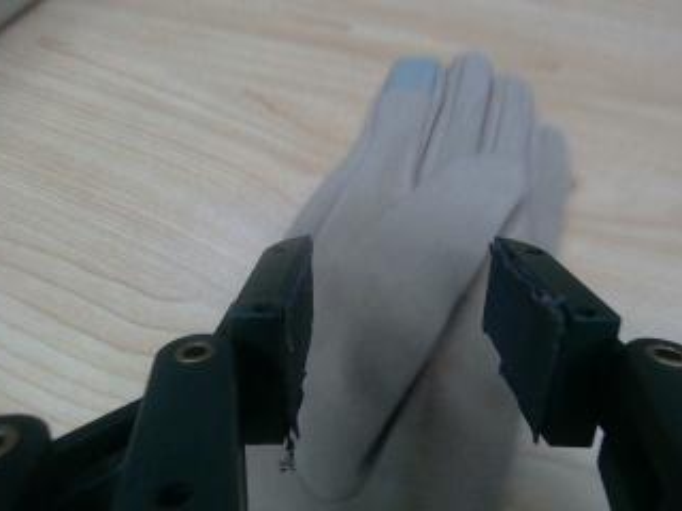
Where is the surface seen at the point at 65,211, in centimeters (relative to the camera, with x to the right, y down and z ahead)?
(-10.2, -1.6, 17.4)

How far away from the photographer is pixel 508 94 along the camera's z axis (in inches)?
6.93

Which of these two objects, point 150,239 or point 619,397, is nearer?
point 619,397

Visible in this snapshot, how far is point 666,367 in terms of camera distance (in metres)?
0.06

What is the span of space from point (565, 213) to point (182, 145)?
14.8cm

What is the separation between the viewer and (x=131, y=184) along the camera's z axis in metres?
0.18

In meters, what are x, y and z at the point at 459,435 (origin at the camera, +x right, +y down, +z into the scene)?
(0.025, 0.039, 0.098)

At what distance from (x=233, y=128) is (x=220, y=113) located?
0.01 meters

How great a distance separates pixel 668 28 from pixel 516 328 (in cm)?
21.0

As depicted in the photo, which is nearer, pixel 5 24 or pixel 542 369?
pixel 542 369

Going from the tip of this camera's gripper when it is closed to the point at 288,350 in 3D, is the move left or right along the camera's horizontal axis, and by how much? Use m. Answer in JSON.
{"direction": "left", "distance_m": 0.020}

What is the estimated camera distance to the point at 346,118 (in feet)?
0.62

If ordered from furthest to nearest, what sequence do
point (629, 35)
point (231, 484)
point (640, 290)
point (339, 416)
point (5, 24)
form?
point (5, 24) > point (629, 35) > point (640, 290) > point (339, 416) > point (231, 484)

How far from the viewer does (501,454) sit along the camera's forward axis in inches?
3.87

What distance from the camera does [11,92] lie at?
0.21 meters

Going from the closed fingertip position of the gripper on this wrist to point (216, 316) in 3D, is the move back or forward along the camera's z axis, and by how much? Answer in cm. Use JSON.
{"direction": "forward", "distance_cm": 3.6}

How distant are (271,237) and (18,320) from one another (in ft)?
0.28

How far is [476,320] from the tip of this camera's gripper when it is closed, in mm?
24

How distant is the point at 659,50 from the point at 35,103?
0.909 feet

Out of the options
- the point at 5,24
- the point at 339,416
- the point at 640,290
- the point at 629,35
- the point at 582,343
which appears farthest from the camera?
the point at 5,24

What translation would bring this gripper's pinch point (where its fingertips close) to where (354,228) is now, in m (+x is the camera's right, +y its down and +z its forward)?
(-0.008, -0.015, 0.033)

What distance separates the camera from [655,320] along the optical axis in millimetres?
136

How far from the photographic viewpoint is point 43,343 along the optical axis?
0.15 m

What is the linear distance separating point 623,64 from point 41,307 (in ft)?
0.81

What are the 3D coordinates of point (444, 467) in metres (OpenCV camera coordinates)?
(0.022, 0.044, 0.095)

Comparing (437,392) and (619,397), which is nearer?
(619,397)

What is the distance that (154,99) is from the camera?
0.667 feet
